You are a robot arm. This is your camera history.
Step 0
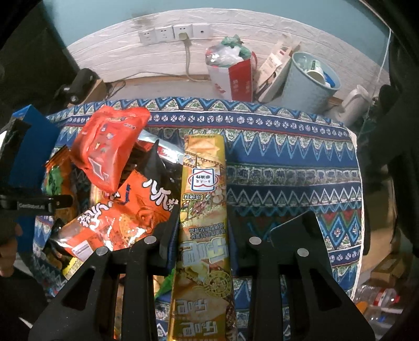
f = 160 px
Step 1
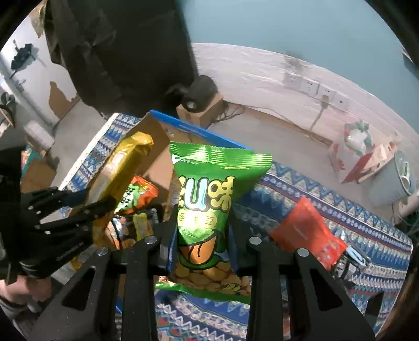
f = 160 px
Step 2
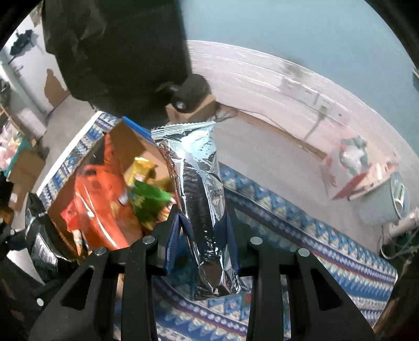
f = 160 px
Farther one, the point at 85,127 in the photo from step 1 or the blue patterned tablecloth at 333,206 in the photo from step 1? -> The point at 85,127 in the photo from step 1.
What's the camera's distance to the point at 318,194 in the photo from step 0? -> Around 19.2 cm.
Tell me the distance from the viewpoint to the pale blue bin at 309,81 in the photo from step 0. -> Around 42.6 cm.
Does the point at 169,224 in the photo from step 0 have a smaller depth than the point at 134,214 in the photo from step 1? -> Yes.
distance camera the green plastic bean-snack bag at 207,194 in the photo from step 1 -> Around 9.9 cm.
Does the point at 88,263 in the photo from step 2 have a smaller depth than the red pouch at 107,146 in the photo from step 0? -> Yes.
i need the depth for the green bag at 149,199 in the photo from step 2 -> Around 23.0 cm.
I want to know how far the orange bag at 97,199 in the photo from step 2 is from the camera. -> Around 14.4 cm.
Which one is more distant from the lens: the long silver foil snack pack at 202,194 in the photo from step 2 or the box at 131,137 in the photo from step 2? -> The box.
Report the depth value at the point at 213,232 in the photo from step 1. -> Around 9.3 cm.
